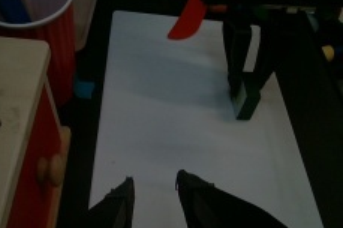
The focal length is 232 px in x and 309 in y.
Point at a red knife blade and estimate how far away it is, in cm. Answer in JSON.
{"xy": [192, 17], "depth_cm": 42.4}
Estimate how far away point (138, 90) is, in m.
0.34
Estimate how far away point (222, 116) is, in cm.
32.9
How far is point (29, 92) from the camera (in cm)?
17.9
